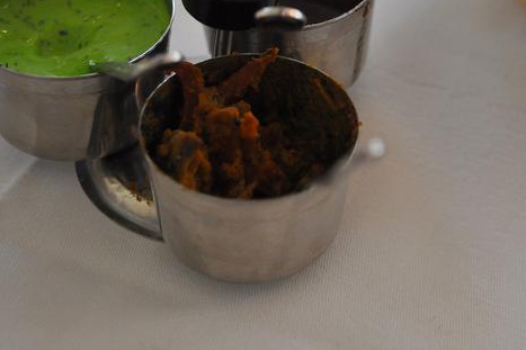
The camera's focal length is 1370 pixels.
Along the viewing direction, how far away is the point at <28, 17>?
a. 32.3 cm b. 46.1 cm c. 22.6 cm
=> b. 46.1 cm
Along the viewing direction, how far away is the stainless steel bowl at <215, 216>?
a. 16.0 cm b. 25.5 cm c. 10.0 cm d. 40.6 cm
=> d. 40.6 cm
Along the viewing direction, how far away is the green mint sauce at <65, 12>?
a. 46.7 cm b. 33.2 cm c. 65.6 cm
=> a. 46.7 cm
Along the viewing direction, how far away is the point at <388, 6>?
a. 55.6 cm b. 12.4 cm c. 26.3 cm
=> a. 55.6 cm
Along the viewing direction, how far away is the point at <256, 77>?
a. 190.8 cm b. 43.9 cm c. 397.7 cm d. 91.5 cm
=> b. 43.9 cm
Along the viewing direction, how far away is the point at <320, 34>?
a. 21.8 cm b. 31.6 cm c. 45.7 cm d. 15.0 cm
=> c. 45.7 cm
